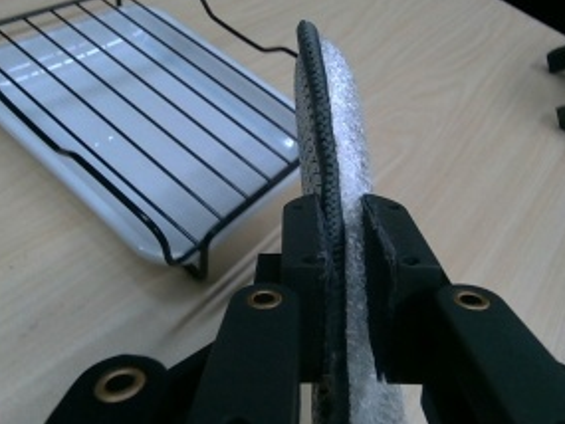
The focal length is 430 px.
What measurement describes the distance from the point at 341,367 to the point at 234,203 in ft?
0.58

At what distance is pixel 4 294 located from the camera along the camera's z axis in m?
0.20

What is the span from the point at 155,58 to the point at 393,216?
27.2cm

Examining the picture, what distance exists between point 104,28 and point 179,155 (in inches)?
4.79

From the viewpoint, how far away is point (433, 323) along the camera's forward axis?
71mm

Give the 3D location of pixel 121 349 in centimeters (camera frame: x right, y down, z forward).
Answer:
(-7.2, 6.2, 19.8)

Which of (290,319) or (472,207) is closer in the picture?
(290,319)

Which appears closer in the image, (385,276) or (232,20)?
(385,276)

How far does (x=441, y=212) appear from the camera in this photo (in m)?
0.28

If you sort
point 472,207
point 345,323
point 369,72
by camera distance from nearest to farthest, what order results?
1. point 345,323
2. point 472,207
3. point 369,72

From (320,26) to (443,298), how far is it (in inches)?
14.53

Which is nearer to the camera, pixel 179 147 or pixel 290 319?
pixel 290 319

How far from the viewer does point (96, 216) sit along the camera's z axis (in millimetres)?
235

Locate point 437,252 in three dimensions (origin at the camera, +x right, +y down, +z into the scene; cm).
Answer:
(9.6, 2.5, 26.3)

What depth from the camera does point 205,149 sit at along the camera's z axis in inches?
10.79

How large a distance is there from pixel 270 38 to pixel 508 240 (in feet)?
0.81

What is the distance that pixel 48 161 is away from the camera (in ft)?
0.74

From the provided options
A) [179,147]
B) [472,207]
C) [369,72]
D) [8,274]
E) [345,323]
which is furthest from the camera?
[369,72]

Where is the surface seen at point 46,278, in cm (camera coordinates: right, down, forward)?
(-11.2, 3.2, 21.1)

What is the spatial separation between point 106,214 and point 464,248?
21.1 centimetres

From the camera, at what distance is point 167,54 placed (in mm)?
318

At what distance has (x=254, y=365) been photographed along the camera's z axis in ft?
0.19

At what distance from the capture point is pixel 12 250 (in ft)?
0.71
